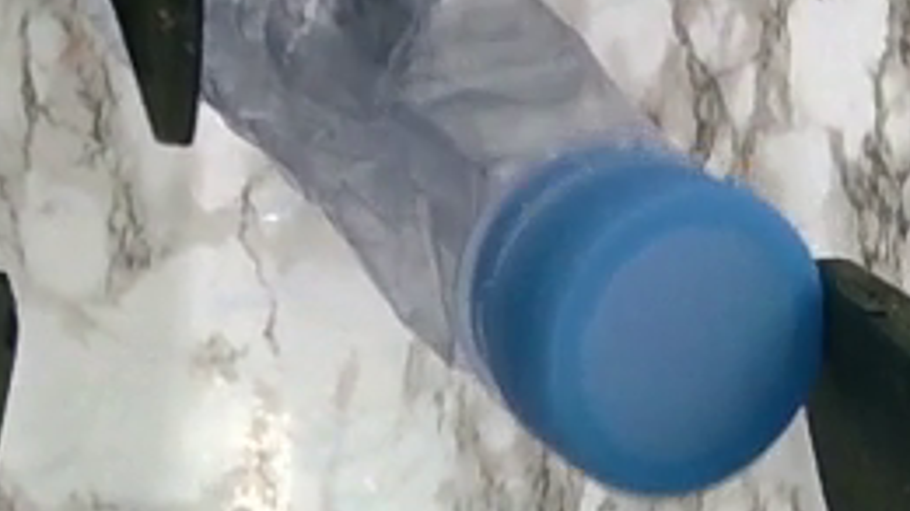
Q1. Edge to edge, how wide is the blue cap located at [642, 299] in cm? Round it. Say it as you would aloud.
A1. four centimetres

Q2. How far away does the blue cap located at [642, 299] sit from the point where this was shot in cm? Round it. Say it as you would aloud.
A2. thirteen centimetres

